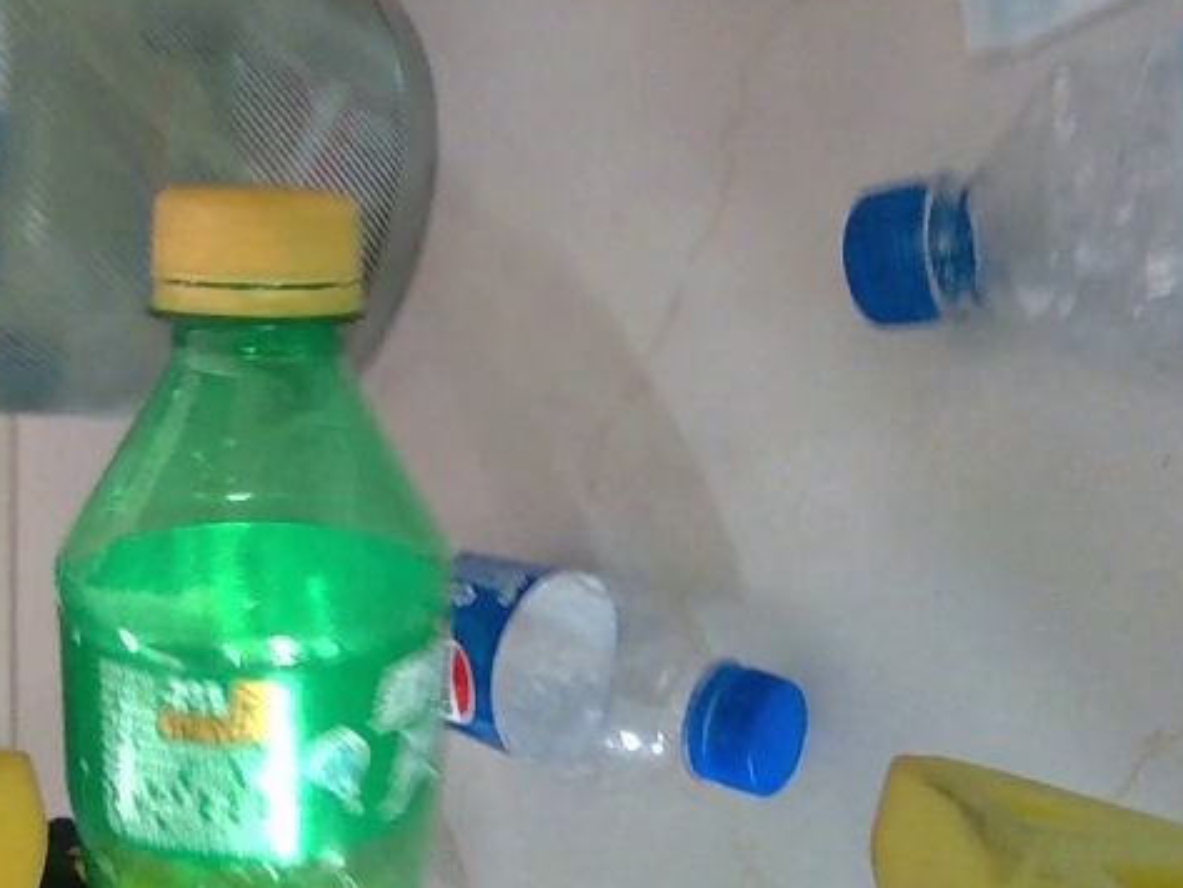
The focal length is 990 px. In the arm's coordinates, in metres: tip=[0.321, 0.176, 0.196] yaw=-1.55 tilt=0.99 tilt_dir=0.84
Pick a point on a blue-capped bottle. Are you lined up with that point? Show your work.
Blue-capped bottle: at (1096, 231)
Spot straight below the gripper: (1075, 686)
Error right in the picture ≈ 0.026 m
Error up in the picture ≈ 0.084 m
Picture right, in the arm's axes = (cos(yaw), sin(yaw)) = (cos(-1.55), sin(-1.55)) = (0.021, -1.000)
Picture up, in the arm's axes = (-sin(yaw), cos(yaw)) = (1.000, 0.021)
Move = error right · picture right + error up · picture up = 0.026 · (0.021, -1.000) + 0.084 · (1.000, 0.021) = (0.085, -0.024) m
Target = tip + move = (0.321, 0.176) + (0.085, -0.024) = (0.406, 0.152) m
Length of the move = √(0.085² + (-0.024)²) = 0.088 m
Lined up (within 0.02 m)? 0.088 ≥ 0.02, so no
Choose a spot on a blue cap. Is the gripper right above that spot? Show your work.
Blue cap: at (746, 719)
Spot straight below the gripper: (1075, 686)
Error right in the picture ≈ -0.060 m
Error up in the picture ≈ -0.010 m
Picture right, in the arm's axes = (cos(yaw), sin(yaw)) = (cos(-1.55), sin(-1.55)) = (0.021, -1.000)
Picture up, in the arm's axes = (-sin(yaw), cos(yaw)) = (1.000, 0.021)
Move = error right · picture right + error up · picture up = -0.060 · (0.021, -1.000) + (-0.010) · (1.000, 0.021) = (-0.011, 0.060) m
Target = tip + move = (0.321, 0.176) + (-0.011, 0.060) = (0.310, 0.236) m
Length of the move = √((-0.011)² + 0.060²) = 0.061 m
Lined up (within 0.02 m)? 0.061 ≥ 0.02, so no
